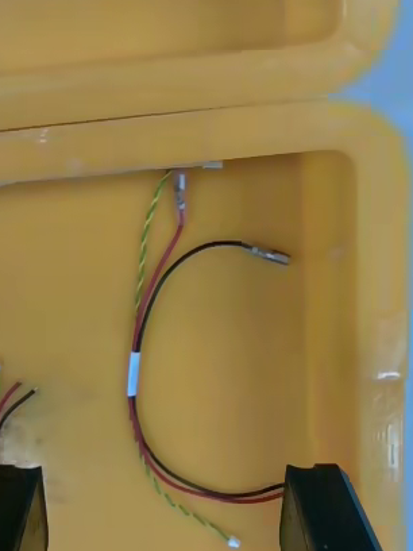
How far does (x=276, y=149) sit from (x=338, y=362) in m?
0.09

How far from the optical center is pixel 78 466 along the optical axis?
10.64 inches

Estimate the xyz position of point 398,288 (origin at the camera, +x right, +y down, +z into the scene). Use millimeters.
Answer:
(60, 4, 173)

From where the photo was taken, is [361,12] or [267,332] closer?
[361,12]

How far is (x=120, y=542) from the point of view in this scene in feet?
0.94

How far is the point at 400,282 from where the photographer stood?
17.2cm

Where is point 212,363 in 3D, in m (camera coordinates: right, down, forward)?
(0.002, 0.040, 0.253)

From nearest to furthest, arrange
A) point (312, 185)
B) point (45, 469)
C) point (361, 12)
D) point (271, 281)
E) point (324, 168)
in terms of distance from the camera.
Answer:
point (361, 12)
point (324, 168)
point (312, 185)
point (271, 281)
point (45, 469)

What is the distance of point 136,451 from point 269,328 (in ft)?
0.30

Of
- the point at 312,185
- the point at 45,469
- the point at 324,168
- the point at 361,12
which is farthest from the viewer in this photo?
the point at 45,469

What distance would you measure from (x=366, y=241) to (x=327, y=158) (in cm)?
3.5

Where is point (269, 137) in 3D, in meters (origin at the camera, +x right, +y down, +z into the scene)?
(0.018, -0.041, 0.155)

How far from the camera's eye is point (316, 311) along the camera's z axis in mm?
237

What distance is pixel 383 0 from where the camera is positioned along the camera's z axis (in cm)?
14.2

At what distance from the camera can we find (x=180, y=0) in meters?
0.20

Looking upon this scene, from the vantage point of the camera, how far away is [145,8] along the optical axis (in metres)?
0.20

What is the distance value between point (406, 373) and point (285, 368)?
77mm

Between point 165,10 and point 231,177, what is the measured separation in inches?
2.85

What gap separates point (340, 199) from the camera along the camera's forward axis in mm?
182

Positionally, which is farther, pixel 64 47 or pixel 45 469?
pixel 45 469

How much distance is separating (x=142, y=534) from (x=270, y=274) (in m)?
0.15

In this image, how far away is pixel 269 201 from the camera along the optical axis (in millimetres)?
228

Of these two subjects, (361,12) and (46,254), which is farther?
(46,254)
